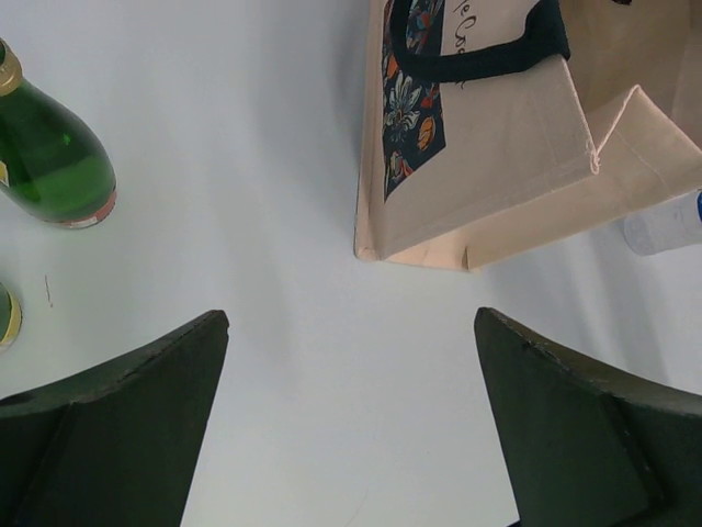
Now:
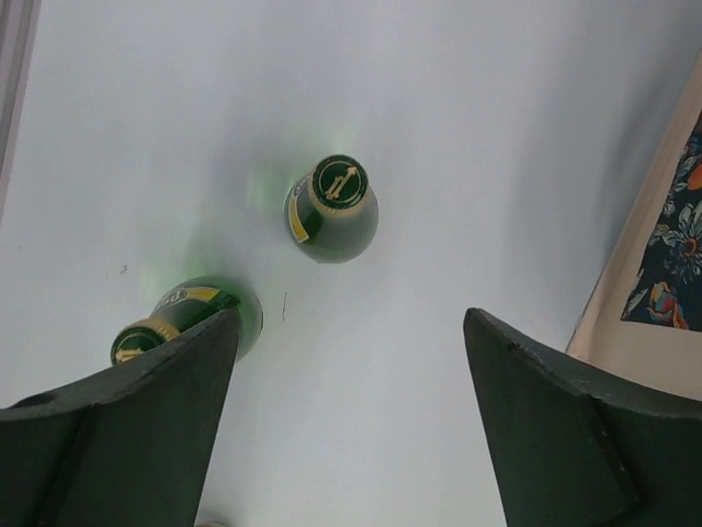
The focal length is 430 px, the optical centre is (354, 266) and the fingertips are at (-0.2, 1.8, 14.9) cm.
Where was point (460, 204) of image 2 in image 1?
[206, 142]
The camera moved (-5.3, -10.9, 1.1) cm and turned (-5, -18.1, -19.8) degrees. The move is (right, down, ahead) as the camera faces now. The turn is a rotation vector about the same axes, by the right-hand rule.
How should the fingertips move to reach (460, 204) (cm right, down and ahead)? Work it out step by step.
In image 1: (206, 142)
Lens distortion: small
With the camera's turn undone = (206, 142) rotated by (5, 18.1, 19.8) degrees = (398, 87)
Parallax in y = 87 − 204 = -117 px
Pixels from centre = 87 − 266 = -179 px
Depth = (focal length × move down − pixels from centre × move ahead) ÷ parallax = (430 × (-10.9) − (-179) × 1.1) ÷ (-117) = (-4687 − (-196.9)) ÷ (-117) = -4490.1 ÷ (-117) = 38.4 cm
Right of the camera = (x − centre x) × depth ÷ focal length = (460 − 354) × 38.4 ÷ 430 = 9.5 cm
Down from the camera = (y − centre y) × depth ÷ focal length = (204 − 266) × 38.4 ÷ 430 = -5.5 cm
Offset = (right, down, depth) − fingertips = (9.5, -5.5, 38.4) − (-0.2, 1.8, 14.9) = (9.7, -7.3, 23.5) cm
Between the fingers? no
